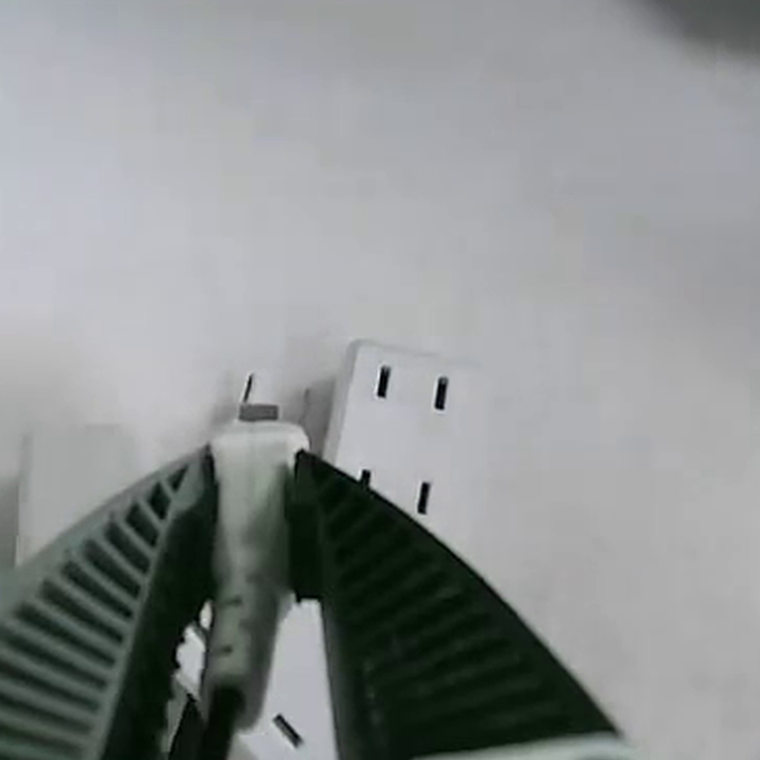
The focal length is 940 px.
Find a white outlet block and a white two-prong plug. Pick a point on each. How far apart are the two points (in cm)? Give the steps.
White outlet block: pixel (403, 424), depth ≈ 18.4 cm
White two-prong plug: pixel (252, 455), depth ≈ 13.1 cm
Gap across the image ≈ 2.9 cm
Depth gap = 18.4 − 13.1 = 5.3 cm
Total distance = √(gap across the image² + depth gap²) = √(2.9² + 5.3²) = 6.0 cm
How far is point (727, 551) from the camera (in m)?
0.197
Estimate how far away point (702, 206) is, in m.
0.221
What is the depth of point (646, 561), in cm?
19.5
